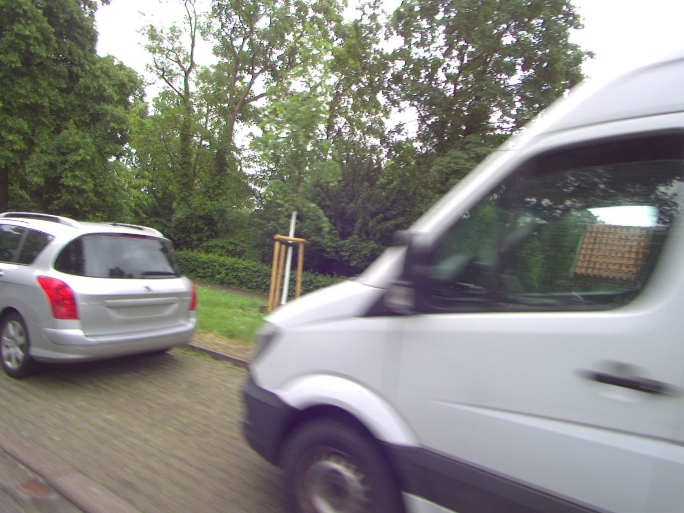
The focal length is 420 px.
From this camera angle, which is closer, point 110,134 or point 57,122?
point 110,134

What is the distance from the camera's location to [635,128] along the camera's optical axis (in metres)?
1.58

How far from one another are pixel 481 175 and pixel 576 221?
0.41 m

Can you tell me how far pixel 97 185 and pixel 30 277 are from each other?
48.8 ft

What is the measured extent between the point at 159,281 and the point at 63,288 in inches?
34.0

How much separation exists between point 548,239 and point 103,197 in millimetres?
18109

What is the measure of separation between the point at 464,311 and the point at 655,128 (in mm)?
940

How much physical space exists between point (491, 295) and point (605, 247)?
0.44m

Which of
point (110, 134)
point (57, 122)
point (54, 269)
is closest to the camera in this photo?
point (54, 269)

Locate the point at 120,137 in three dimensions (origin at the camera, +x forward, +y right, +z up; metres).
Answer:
(17.18, -9.02, 4.68)

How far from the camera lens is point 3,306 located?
4064 millimetres

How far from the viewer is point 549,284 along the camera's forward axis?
1646 mm

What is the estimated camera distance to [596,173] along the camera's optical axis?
1609 mm

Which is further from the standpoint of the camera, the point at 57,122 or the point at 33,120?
the point at 57,122

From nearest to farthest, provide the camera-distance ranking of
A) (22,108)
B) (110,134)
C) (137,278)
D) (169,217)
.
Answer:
(137,278) → (22,108) → (110,134) → (169,217)

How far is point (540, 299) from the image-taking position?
1634 millimetres

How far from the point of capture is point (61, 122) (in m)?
16.4

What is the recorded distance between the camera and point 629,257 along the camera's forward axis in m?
1.55

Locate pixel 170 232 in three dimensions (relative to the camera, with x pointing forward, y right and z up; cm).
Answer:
(2396, -979, 129)

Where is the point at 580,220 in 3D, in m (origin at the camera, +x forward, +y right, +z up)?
(1.64, 0.91, 0.13)

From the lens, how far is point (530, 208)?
170 centimetres

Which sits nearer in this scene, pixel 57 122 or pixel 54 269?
pixel 54 269

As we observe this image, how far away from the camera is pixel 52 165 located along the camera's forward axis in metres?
17.3
